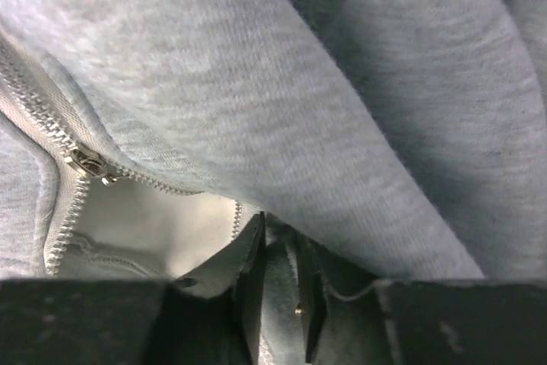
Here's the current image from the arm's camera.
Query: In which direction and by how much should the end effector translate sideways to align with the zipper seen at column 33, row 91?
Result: 8.7 centimeters left.
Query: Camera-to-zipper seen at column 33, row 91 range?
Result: About 11.5 centimeters.
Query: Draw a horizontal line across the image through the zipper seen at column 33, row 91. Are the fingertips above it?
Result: No.
